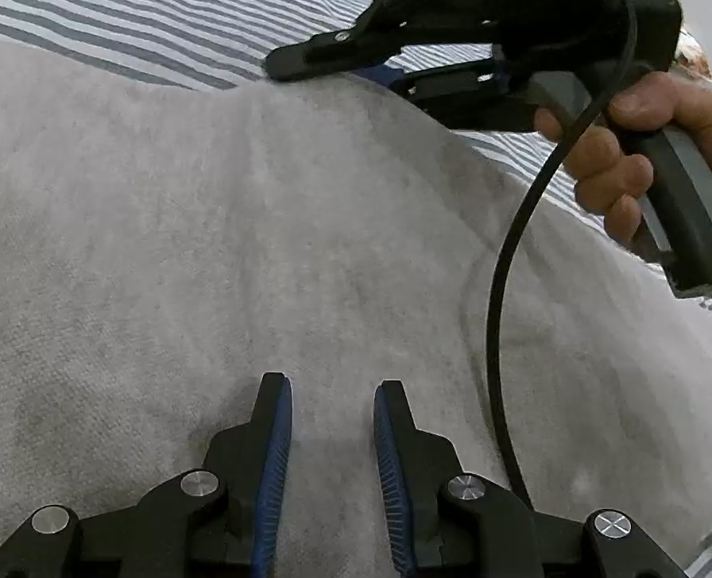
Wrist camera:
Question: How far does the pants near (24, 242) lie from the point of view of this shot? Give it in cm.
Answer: Approx. 9.8 cm

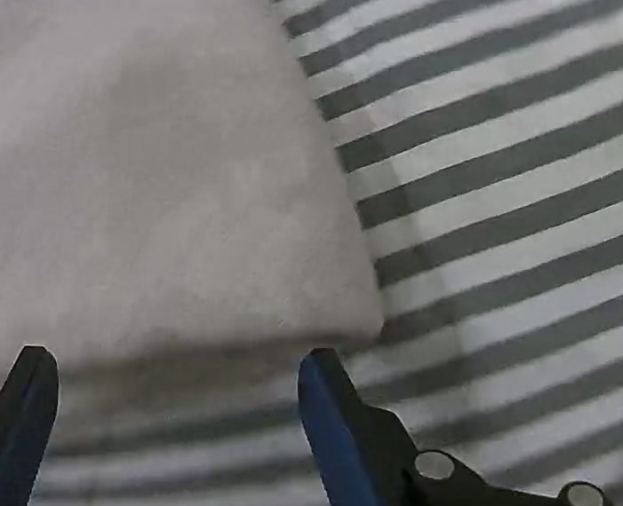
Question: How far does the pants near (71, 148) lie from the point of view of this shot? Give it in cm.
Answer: Approx. 15.6 cm

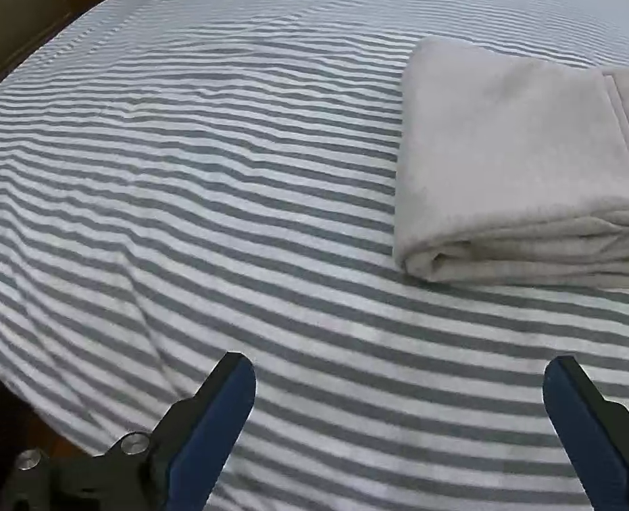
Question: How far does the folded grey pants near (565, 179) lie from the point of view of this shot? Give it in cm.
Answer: Approx. 23.0 cm

